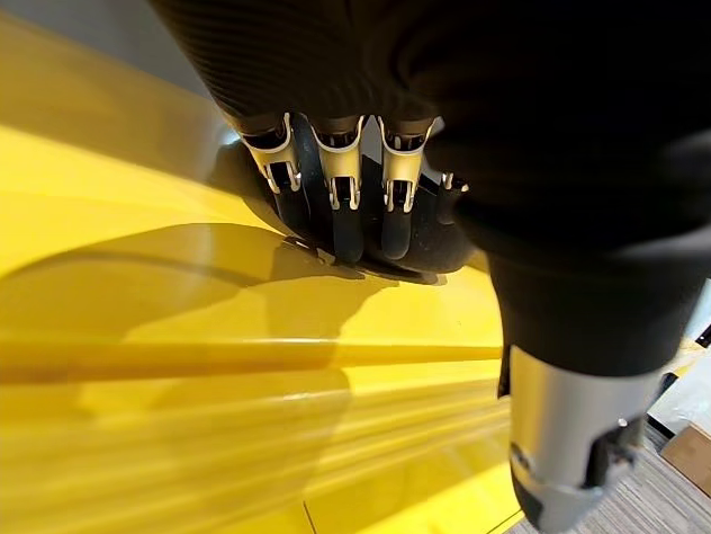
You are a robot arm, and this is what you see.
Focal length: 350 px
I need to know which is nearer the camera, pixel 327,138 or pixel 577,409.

pixel 577,409

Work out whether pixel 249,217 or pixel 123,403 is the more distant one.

pixel 249,217

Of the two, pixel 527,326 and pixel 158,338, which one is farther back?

pixel 158,338

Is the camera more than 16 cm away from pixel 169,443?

no

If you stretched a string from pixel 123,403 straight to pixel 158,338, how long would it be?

1.8 cm

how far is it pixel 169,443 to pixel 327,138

11.2 cm

